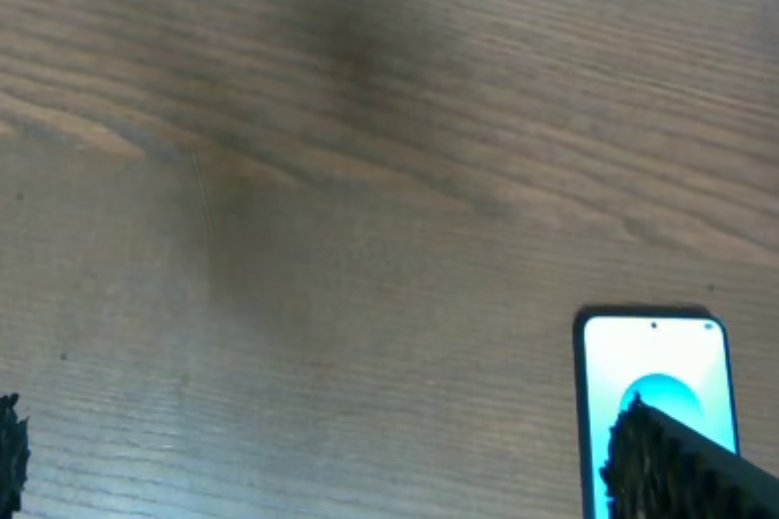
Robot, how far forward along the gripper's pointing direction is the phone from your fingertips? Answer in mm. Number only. 175
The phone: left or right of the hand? right
